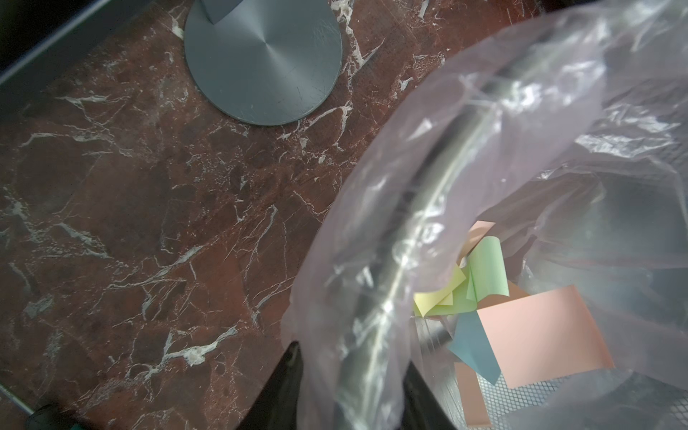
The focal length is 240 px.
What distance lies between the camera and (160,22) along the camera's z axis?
1.017 feet

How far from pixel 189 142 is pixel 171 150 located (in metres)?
0.023

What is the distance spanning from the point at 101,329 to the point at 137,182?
16.7 cm

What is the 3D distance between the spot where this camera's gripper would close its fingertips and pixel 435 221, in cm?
6.6

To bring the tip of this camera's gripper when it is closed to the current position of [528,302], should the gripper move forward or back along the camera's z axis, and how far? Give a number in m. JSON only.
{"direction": "forward", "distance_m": 0.097}

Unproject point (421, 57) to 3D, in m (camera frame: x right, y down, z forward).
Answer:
(0.114, -0.212, 0.349)

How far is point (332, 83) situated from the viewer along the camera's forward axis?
0.320 metres

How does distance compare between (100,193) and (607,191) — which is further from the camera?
(100,193)

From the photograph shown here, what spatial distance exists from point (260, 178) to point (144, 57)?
204mm

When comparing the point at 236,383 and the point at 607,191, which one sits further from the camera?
the point at 236,383

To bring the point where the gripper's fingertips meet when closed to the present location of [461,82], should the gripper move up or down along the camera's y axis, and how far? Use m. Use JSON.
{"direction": "up", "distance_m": 0.080}

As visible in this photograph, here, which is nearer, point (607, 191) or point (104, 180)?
point (607, 191)

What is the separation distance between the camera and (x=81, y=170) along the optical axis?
0.952 ft

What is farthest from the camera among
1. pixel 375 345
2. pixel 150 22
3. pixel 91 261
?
pixel 150 22

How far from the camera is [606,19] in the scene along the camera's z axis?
5.6 cm

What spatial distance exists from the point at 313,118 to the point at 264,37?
0.111 meters

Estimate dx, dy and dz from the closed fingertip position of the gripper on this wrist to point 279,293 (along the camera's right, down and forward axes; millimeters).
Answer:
(-82, 45, 212)

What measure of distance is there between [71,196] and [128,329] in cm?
16.4

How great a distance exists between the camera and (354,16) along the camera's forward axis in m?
0.341

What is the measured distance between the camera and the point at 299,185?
31.8 cm

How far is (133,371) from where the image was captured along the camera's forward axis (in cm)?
28.3

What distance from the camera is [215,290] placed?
0.981 feet

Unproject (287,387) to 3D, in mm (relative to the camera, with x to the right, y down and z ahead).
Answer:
(-16, 47, 70)

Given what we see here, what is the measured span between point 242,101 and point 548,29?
317mm

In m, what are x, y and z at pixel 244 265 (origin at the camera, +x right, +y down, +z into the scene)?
(-0.125, 0.062, 0.304)

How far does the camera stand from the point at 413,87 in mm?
345

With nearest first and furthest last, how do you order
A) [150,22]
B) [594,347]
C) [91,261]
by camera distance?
[594,347] < [91,261] < [150,22]
